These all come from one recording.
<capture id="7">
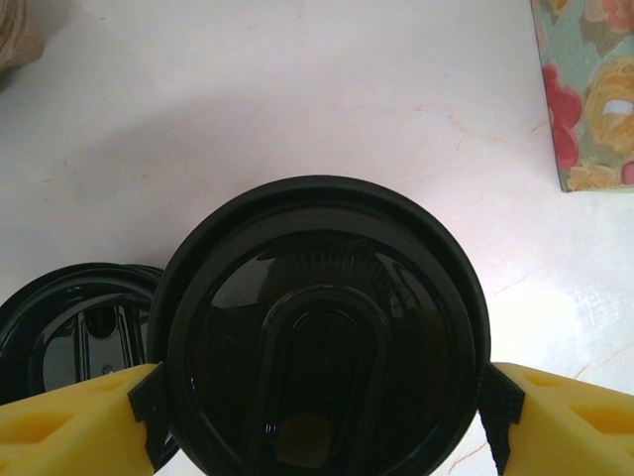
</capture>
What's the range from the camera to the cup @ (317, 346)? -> 8.8 centimeters
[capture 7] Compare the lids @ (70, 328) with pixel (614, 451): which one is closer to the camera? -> Pixel (614, 451)
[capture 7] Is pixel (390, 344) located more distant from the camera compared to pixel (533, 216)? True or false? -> False
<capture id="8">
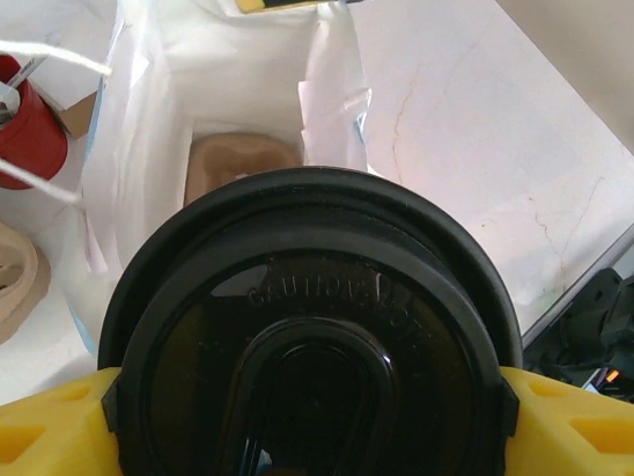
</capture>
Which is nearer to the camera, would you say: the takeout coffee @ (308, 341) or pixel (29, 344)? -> The takeout coffee @ (308, 341)
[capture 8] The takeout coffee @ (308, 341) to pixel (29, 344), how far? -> 45.0 centimeters
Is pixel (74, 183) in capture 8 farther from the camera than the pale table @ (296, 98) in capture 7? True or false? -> True
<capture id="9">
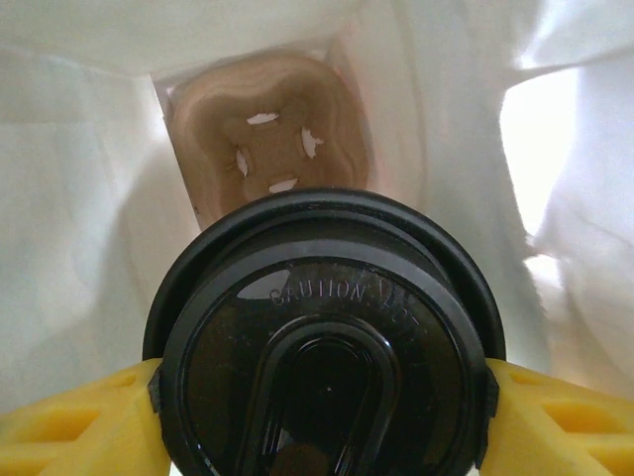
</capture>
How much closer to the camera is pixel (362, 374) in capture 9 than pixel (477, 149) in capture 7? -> 12.4 centimeters
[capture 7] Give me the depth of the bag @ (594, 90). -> 17.4 centimeters
